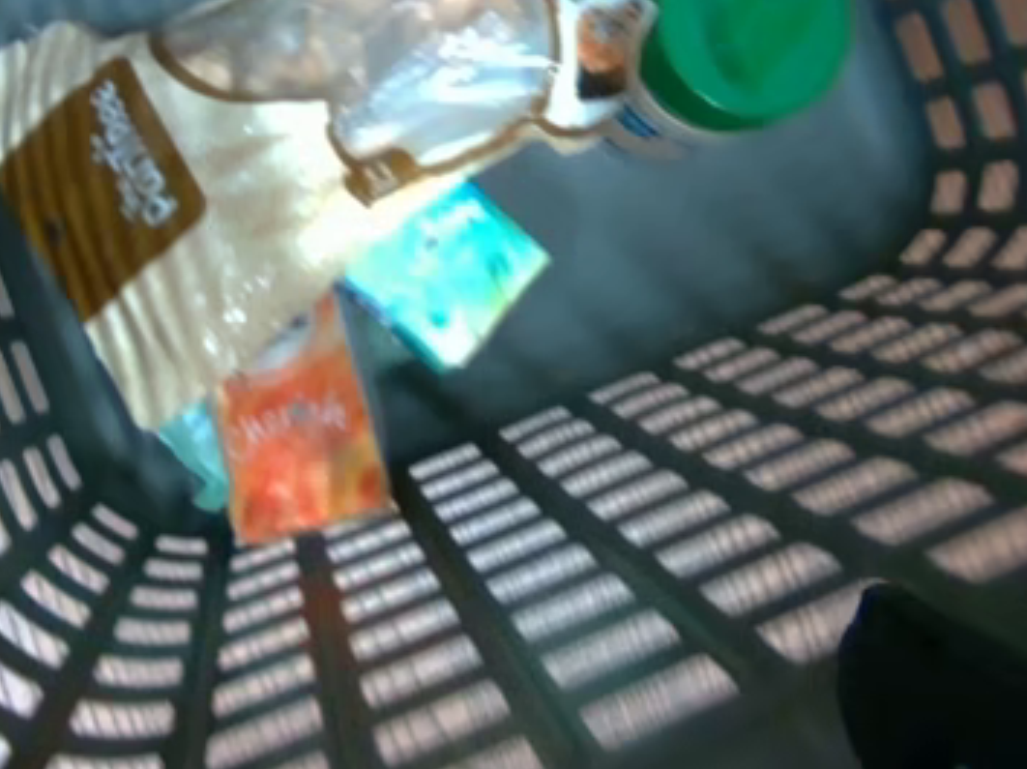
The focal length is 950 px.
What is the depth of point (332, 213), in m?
0.301
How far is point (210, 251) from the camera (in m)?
0.299
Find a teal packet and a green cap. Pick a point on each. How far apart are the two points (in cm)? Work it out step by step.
Teal packet: pixel (439, 277), depth ~ 31.1 cm
Green cap: pixel (749, 36), depth ~ 29.9 cm
Offset across the image ~ 12.5 cm
Depth offset = 31.1 - 29.9 = 1.2 cm
Total distance = sqrt(offset across the image**2 + depth offset**2) = sqrt(12.5**2 + 1.2**2) = 12.6 cm
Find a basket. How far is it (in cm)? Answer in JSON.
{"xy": [903, 346], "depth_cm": 29.8}
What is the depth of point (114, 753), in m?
0.206
